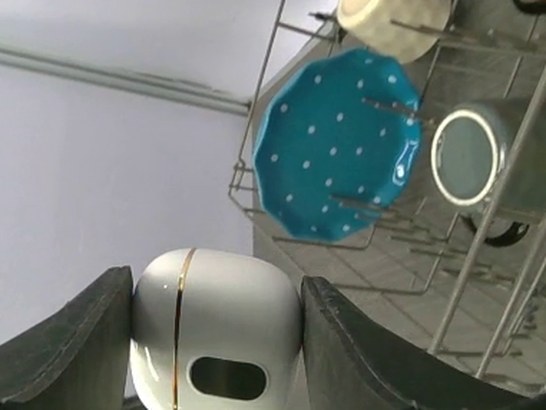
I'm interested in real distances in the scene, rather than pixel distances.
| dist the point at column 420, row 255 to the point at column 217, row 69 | 58.6 cm. |
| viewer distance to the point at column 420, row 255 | 63.9 cm. |
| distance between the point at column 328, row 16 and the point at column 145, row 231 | 47.9 cm. |
